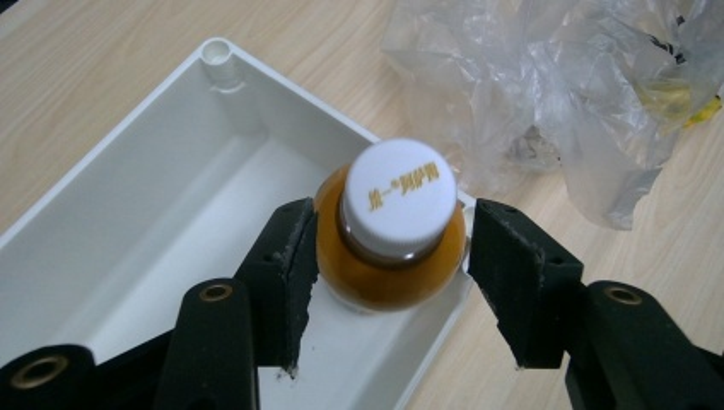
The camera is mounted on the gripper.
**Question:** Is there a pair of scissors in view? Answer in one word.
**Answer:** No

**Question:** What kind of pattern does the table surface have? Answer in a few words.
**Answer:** Light wood grain

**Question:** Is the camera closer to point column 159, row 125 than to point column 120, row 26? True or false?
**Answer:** true

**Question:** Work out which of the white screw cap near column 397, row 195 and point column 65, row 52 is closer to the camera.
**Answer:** Of the white screw cap near column 397, row 195 and point column 65, row 52, the shallower in depth is the white screw cap near column 397, row 195.

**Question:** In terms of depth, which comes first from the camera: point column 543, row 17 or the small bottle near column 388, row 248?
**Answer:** Between point column 543, row 17 and the small bottle near column 388, row 248, the one more in the foreground is the small bottle near column 388, row 248.

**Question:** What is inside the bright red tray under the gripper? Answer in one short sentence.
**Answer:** The tray is white, not red, and the bottle is over one side of it.

